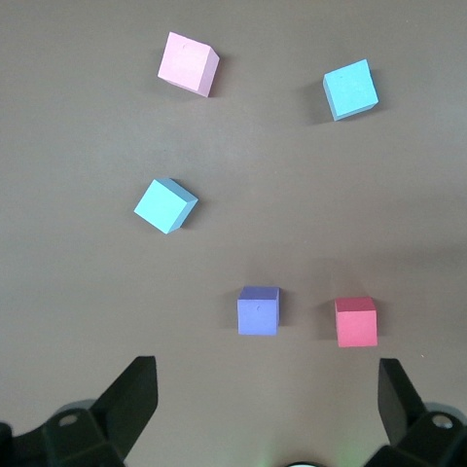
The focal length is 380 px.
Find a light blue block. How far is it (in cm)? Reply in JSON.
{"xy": [165, 204], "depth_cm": 56.2}
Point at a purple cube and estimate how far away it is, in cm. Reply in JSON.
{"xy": [259, 302], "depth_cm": 58.6}
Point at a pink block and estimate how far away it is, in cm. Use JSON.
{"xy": [189, 62], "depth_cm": 52.2}
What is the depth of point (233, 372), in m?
0.677
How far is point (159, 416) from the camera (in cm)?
70.2
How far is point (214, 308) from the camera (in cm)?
65.4
